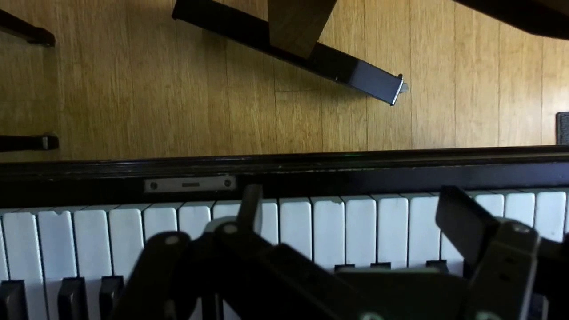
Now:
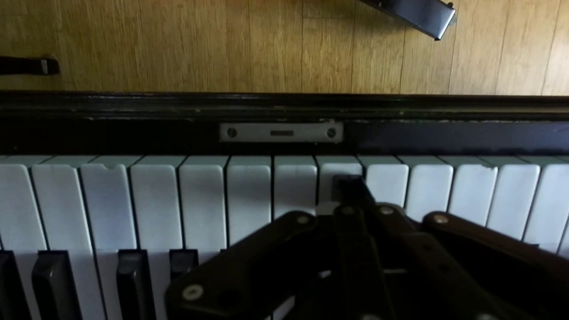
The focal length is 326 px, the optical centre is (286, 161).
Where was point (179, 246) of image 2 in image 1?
[109, 273]
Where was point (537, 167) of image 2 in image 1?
[373, 200]
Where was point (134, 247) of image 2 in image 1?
[75, 275]
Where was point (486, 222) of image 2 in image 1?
[345, 245]
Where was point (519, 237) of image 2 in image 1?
[373, 257]
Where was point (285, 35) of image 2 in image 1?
[260, 107]
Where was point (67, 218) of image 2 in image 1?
[25, 254]
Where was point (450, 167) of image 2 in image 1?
[307, 203]
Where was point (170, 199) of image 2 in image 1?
[102, 237]
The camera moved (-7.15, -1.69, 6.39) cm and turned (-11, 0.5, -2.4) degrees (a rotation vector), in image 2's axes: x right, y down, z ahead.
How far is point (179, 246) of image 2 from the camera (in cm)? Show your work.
Match in image 1: (109, 273)
Lens distortion: small
Corrected for the turn = (109, 273) rotated by (11, -0.5, 2.4) degrees = (110, 200)
Disparity in x = 110 - 179 = -69 px
Pixels from centre = 110 - 286 = -176 px
Depth = (focal length · move right - pixels from centre · move ahead) / disparity = (326 · (-7.15) - (-176) · 6.39) / (-69) = (-2330.9 - (-1124.64)) / (-69) = -1206.26 / (-69) = 17.5 cm
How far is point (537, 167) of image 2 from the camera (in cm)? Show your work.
Match in image 1: (373, 200)
Lens distortion: small
Corrected for the turn = (373, 200) rotated by (11, -0.5, 2.4) degrees = (369, 141)
Disparity in x = 369 - 537 = -168 px
Pixels from centre = 369 - 286 = 83 px
Depth = (focal length · move right - pixels from centre · move ahead) / disparity = (326 · (-7.15) - 83 · 6.39) / (-168) = (-2330.9 - 530.37) / (-168) = -2861.27 / (-168) = 17.0 cm
